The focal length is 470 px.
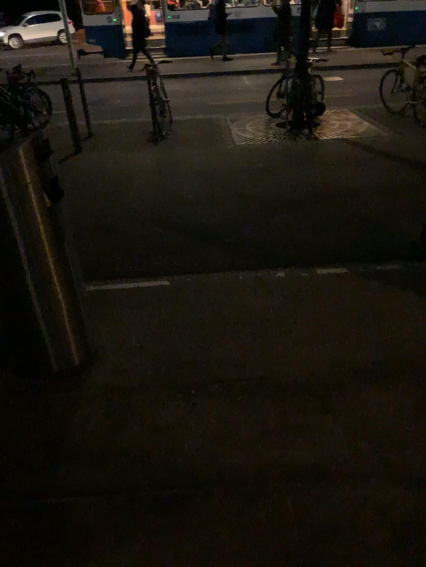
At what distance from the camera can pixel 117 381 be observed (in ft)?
6.82

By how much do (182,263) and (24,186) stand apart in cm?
172

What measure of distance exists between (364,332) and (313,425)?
0.66m

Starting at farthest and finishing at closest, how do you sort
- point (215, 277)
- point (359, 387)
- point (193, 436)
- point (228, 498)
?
point (215, 277) → point (359, 387) → point (193, 436) → point (228, 498)

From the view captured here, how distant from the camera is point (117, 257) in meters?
3.52

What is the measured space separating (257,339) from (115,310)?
825 mm

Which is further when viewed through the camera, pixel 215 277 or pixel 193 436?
pixel 215 277

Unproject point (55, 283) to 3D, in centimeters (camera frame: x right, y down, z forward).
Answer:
(-64, 3, 192)

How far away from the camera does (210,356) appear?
7.16 feet

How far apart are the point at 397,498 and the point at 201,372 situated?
0.91 m

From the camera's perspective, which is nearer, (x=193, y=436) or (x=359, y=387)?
(x=193, y=436)

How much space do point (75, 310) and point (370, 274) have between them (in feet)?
5.57

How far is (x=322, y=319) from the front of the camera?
7.86 ft

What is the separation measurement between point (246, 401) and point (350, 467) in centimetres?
48

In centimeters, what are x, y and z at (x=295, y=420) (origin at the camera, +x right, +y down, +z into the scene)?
(32, 56, 182)

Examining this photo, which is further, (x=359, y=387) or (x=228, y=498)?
(x=359, y=387)

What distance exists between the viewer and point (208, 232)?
3.82m

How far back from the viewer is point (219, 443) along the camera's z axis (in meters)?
1.75

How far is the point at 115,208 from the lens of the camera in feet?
14.4

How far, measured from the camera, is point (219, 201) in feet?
14.5

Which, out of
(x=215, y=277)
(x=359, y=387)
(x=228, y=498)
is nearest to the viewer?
(x=228, y=498)

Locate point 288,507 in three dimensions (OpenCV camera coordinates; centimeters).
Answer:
(25, 74, 152)

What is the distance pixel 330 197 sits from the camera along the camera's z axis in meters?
4.39
